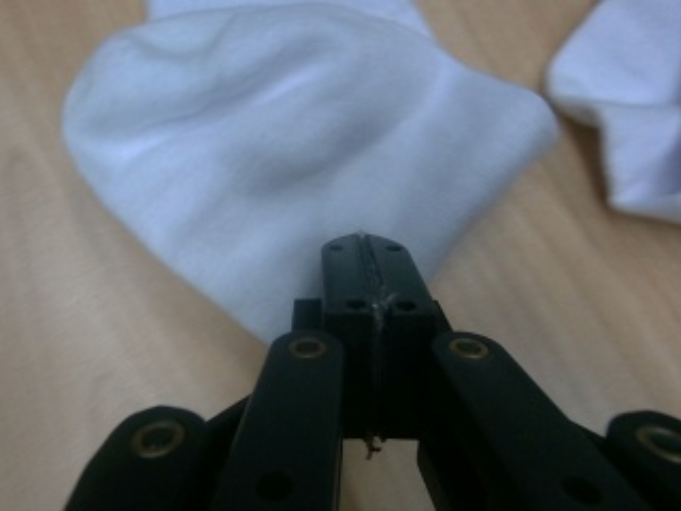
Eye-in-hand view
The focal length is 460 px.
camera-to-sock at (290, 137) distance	11.9 cm
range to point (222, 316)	11.1 cm
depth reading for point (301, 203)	9.8 cm
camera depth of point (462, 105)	11.3 cm
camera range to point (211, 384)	10.7 cm
